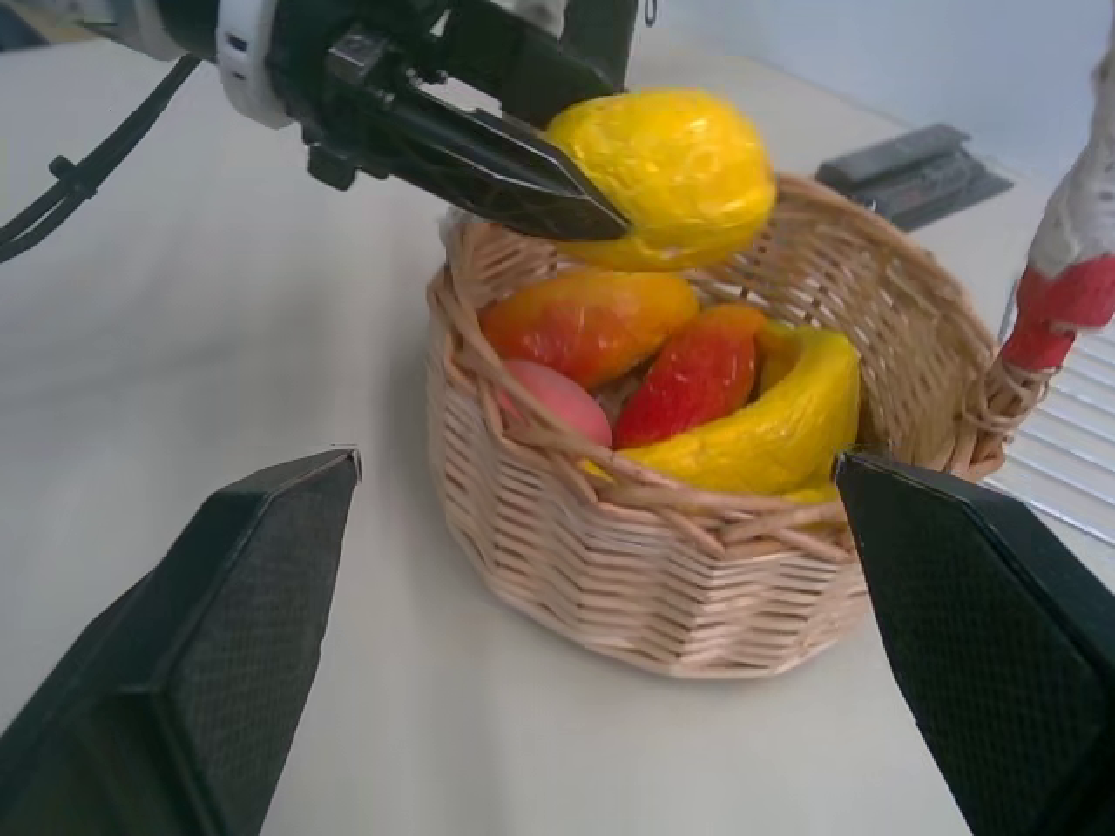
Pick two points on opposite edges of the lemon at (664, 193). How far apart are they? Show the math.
Real span ≈ 4.9 cm
Edges: (652, 91), (674, 269)
Apparent span = √((674 - 652)² + (269 - 91)²) = 179 px
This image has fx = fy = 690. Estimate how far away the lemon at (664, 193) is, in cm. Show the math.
Depth = focal length · real span / apparent span = 690 · 4.9 / 179 = 18.9 cm
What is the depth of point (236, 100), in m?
0.180
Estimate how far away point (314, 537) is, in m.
0.084
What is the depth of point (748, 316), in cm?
29.6
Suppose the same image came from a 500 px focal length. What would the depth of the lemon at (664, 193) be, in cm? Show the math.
Depth = focal length · real span / apparent span = 500 · 4.9 / 179 = 13.7 cm
